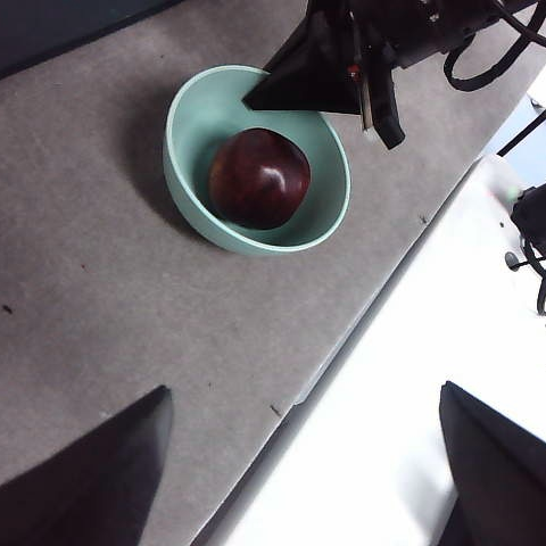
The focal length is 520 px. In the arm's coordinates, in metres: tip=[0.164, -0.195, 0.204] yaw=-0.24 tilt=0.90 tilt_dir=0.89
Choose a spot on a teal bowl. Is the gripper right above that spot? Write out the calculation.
Teal bowl: pixel (206, 114)
Spot straight below the gripper: (144, 461)
Gap right in the image ~ 0.005 m
Gap up in the image ~ 0.206 m
Image right, in the arm's axes = (cos(yaw), sin(yaw)) = (cos(-0.24), sin(-0.24)) = (0.971, -0.238)
Image up, in the arm's axes = (-sin(yaw), cos(yaw)) = (0.238, 0.971)
Move = gap right * image right + gap up * image up = 0.005 * (0.971, -0.238) + 0.206 * (0.238, 0.971) = (0.054, 0.199) m
New position = tip + move = (0.164, -0.195) + (0.054, 0.199) = (0.218, 0.004) m
Distance to move = sqrt(0.054**2 + 0.199**2) = 0.206 m
Lined up (within 0.02 m)? 0.206 >= 0.02, so no
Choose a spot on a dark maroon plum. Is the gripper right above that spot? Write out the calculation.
Dark maroon plum: pixel (259, 170)
Spot straight below the gripper: (144, 461)
Gap right in the image ~ 0.032 m
Gap up in the image ~ 0.155 m
Image right, in the arm's axes = (cos(yaw), sin(yaw)) = (cos(-0.24), sin(-0.24)) = (0.971, -0.238)
Image up, in the arm's axes = (-sin(yaw), cos(yaw)) = (0.238, 0.971)
Move = gap right * image right + gap up * image up = 0.032 * (0.971, -0.238) + 0.155 * (0.238, 0.971) = (0.068, 0.143) m
New position = tip + move = (0.164, -0.195) + (0.068, 0.143) = (0.232, -0.052) m
Distance to move = sqrt(0.068**2 + 0.143**2) = 0.158 m
Lined up (within 0.02 m)? 0.158 >= 0.02, so no
